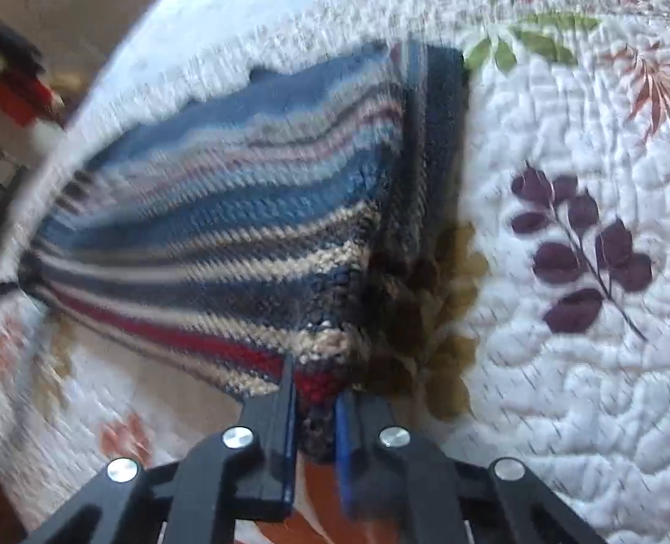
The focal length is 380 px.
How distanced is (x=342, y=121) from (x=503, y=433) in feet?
0.601

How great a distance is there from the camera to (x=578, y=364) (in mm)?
129

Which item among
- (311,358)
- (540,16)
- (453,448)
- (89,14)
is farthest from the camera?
(89,14)

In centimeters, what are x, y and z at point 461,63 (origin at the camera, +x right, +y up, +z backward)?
(9.0, 14.6, -22.2)

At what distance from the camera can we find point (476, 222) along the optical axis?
0.590ft

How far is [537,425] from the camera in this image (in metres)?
0.127

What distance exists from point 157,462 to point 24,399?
0.321 meters

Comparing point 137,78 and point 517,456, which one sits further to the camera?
point 137,78

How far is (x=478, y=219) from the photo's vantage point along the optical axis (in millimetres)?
180

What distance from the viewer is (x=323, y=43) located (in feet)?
1.128

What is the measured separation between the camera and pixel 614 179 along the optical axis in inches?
5.79

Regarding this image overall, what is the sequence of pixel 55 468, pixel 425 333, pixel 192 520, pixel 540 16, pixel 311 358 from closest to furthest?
pixel 192 520, pixel 311 358, pixel 425 333, pixel 540 16, pixel 55 468

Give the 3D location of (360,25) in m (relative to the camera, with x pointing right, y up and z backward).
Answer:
(0.030, 0.257, -0.327)

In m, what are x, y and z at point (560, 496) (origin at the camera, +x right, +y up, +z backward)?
(0.091, -0.088, -0.108)

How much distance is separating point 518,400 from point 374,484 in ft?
0.311

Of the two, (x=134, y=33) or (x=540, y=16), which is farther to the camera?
(x=134, y=33)

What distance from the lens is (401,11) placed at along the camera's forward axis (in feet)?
0.999

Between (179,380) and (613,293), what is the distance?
0.258 metres

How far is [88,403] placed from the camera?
0.901ft

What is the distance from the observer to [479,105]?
20.9cm

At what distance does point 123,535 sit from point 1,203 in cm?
228.3

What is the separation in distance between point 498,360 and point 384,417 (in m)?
0.082

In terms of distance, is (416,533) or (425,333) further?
(425,333)
